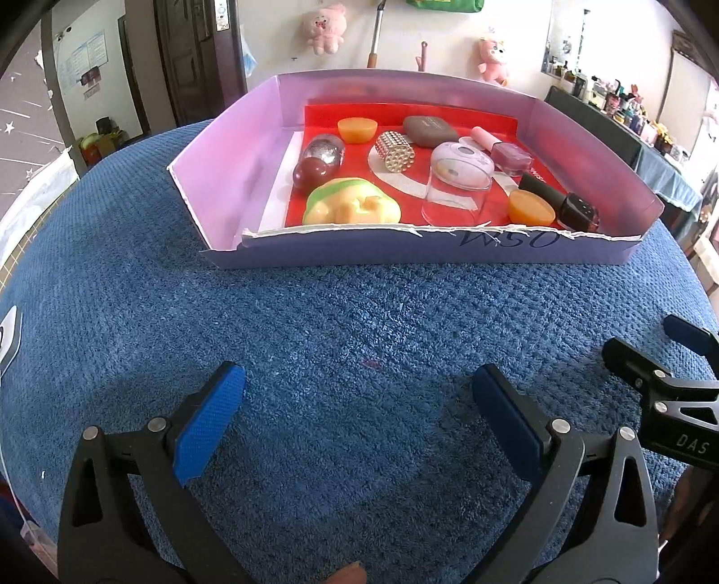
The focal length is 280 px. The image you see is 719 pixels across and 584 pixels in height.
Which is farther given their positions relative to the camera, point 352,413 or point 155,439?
point 352,413

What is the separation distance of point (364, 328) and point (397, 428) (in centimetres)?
4.7

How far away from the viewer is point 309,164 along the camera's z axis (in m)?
0.170

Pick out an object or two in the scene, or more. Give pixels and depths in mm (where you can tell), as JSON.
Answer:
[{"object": "blue textured cloth", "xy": [336, 323], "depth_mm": 125}, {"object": "clear cup", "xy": [456, 191]}, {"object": "door", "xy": [193, 63]}, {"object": "yellow-green toy", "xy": [352, 207], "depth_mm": 114}, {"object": "purple cardboard tray", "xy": [233, 148], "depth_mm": 154}, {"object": "studded cylinder", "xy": [395, 150], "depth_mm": 192}]

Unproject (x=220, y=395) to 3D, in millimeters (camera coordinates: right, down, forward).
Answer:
(-48, 39, 85)

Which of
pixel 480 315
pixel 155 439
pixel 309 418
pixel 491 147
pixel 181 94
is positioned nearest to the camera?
pixel 155 439

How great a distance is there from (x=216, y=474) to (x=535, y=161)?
1.196 ft

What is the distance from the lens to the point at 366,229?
0.107 m

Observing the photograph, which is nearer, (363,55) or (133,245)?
(133,245)

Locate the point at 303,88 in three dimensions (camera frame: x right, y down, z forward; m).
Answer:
(-0.057, -0.212, 0.237)

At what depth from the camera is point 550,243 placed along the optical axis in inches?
4.73

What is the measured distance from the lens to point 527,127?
0.838ft

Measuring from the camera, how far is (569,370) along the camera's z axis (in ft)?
0.348

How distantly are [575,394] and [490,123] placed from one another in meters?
0.300

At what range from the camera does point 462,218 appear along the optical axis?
172mm

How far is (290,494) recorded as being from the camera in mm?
80

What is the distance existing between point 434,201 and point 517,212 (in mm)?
59

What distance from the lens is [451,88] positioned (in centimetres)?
23.5
